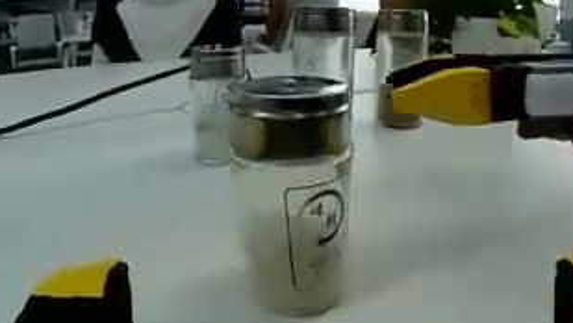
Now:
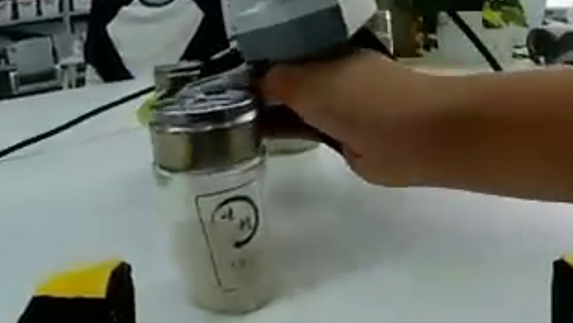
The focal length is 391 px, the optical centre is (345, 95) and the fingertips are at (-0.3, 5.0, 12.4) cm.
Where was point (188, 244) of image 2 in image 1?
[263, 239]
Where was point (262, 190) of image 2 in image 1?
[349, 185]
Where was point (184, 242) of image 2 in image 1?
[258, 237]
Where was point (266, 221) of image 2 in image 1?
[347, 218]
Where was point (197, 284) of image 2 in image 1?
[268, 283]
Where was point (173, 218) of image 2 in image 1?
[247, 209]
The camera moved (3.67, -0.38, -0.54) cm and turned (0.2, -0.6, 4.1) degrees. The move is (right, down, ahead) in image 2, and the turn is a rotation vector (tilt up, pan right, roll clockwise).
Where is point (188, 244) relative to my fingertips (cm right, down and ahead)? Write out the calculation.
In image 1: (263, 239)
Lens distortion: too large to triangulate
Depth ≈ 13.4 cm
Right of the camera ≈ -6.1 cm
Down from the camera ≈ 5.7 cm
Offset = (right, down, depth) - fingertips = (-6.1, 5.7, 13.4) - (-0.3, 5.0, 12.4) = (-5.8, 0.7, 1.0) cm
Between the fingers? no
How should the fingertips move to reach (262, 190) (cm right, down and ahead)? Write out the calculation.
In image 1: (349, 185)
Lens distortion: small
Corrected for the turn = (349, 185) rotated by (-0.2, 0.6, -4.1) degrees = (360, 186)
Shift in x = 360 - 262 = 98 px
Pixels from centre = 360 - 345 = 15 px
Depth = (focal length × move right - pixels from centre × move ahead) / shift = (391 × 3.67 - 15 × (-0.54)) / 98 = (1434.97 - (-8.1)) / 98 = 1443.07 / 98 = 14.7 cm
Right of the camera ≈ -3.3 cm
Down from the camera ≈ 3.7 cm
Offset = (right, down, depth) - fingertips = (-3.3, 3.7, 14.7) - (-0.3, 5.0, 12.4) = (-3.0, -1.3, 2.3) cm
Between the fingers? no
